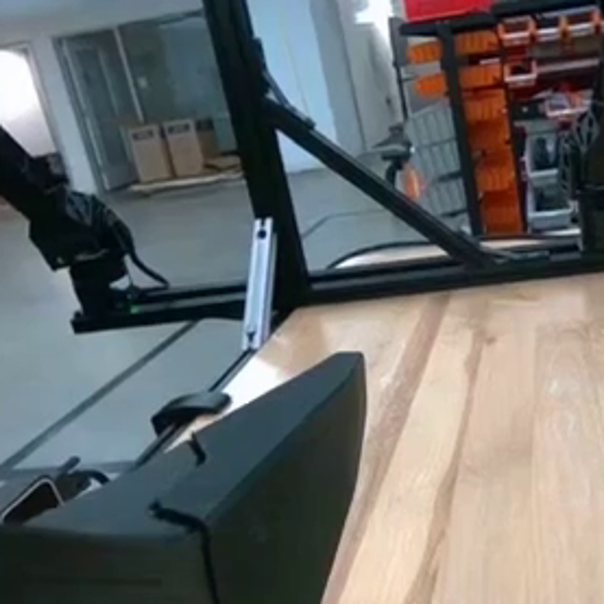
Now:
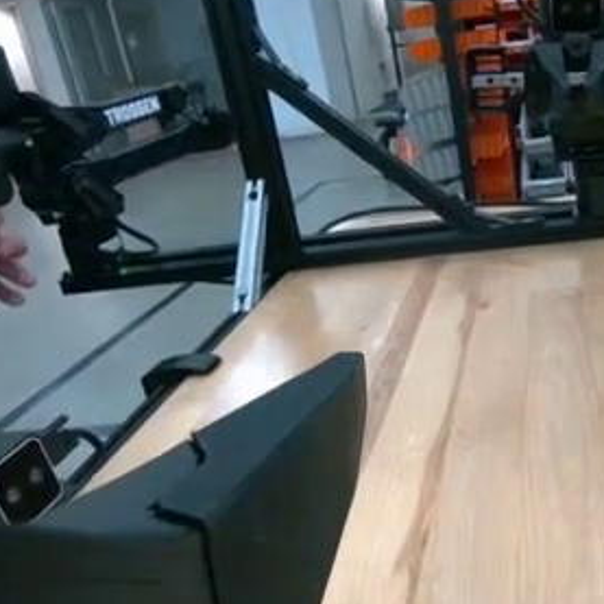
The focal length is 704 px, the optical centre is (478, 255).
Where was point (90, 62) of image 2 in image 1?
[101, 101]
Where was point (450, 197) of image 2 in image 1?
[456, 233]
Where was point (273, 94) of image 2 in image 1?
[281, 133]
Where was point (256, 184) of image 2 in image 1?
[264, 222]
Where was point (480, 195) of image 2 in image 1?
[486, 228]
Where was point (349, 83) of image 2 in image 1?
[356, 118]
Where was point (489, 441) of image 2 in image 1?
[497, 478]
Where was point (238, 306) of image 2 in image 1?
[247, 343]
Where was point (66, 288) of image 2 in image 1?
[77, 327]
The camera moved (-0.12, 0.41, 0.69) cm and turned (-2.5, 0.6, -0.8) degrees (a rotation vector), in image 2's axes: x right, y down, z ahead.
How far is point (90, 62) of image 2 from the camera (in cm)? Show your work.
In image 1: (101, 101)
Lens distortion: small
Corrected for the turn = (101, 101) rotated by (2.5, -0.6, 0.8) degrees = (90, 62)
Disparity in x = 90 - 90 = 0 px, too small to triangulate
Depth ≈ 498.3 cm
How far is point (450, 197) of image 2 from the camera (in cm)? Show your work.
In image 1: (456, 233)
Lens distortion: small
Corrected for the turn = (456, 233) rotated by (2.5, -0.6, 0.8) degrees = (449, 202)
Disparity in y = 202 - 197 = 5 px, too small to triangulate
Depth ≈ 78.5 cm
